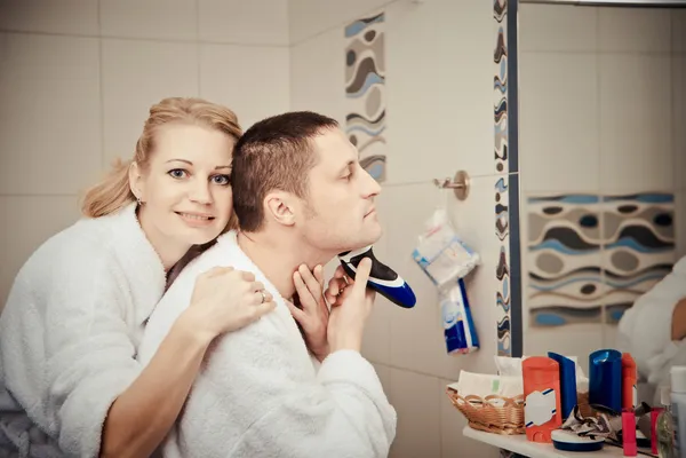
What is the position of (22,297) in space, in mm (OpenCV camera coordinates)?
(-547, 116, 1475)

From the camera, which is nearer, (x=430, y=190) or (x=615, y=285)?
(x=615, y=285)

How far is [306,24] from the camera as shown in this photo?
213 cm

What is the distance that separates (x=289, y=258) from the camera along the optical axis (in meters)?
1.42

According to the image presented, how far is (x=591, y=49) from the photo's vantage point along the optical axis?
1.65 meters

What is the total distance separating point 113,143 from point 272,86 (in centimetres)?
48

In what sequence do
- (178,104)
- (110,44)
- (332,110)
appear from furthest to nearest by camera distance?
(332,110)
(110,44)
(178,104)

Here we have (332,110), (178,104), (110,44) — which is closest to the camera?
(178,104)

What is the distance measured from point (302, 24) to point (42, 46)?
0.67 m

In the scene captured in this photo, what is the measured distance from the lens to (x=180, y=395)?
127 cm

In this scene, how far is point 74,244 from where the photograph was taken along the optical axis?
144 centimetres

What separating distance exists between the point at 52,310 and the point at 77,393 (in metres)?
0.16

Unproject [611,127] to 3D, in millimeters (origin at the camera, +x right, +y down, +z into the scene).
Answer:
(508, -192, 1638)

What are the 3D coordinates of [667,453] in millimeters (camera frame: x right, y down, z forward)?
(520, 360, 1387)

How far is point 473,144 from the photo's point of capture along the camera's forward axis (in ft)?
6.00

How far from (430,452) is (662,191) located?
822 millimetres

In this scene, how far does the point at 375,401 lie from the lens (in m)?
1.32

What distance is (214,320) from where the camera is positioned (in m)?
1.26

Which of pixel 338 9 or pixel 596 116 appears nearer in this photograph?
pixel 596 116

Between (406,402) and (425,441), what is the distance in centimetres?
11

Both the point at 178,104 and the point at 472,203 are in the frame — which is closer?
the point at 178,104

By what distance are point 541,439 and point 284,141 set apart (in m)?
0.70

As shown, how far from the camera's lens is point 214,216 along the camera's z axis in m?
1.47
